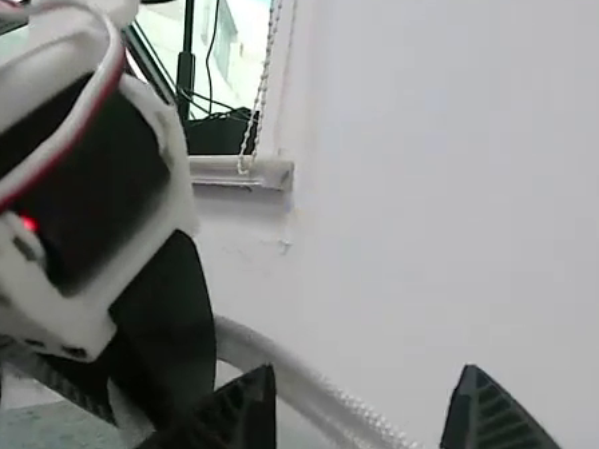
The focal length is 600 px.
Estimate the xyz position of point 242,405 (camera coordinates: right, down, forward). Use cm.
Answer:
(-1.1, 3.4, 11.2)

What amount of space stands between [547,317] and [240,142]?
0.372m

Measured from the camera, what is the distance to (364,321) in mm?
553

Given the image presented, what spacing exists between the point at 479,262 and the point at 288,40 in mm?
309

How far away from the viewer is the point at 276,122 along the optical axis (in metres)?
0.638

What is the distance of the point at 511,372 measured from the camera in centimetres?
45.7

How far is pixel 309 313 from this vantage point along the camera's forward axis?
0.600 m

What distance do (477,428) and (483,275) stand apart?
0.389 meters

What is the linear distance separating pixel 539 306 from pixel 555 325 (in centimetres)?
1.8

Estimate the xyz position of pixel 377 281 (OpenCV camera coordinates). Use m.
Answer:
(0.071, 0.052, 0.544)

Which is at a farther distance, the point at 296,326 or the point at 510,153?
the point at 296,326

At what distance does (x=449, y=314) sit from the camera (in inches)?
19.41

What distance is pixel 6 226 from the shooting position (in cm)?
10.5

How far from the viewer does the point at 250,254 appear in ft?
2.164

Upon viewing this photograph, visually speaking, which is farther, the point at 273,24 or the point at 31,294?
the point at 273,24

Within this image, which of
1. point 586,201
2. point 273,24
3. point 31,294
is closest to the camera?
point 31,294

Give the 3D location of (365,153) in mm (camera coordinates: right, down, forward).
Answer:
(61, -66, 557)

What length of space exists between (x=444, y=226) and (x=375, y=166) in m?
0.091

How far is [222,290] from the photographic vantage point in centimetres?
69.1

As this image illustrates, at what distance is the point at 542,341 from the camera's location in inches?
17.38

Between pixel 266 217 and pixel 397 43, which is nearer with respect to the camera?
pixel 397 43

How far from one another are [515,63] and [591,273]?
0.556 feet

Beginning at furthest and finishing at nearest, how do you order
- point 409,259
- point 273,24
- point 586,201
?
point 273,24 > point 409,259 > point 586,201
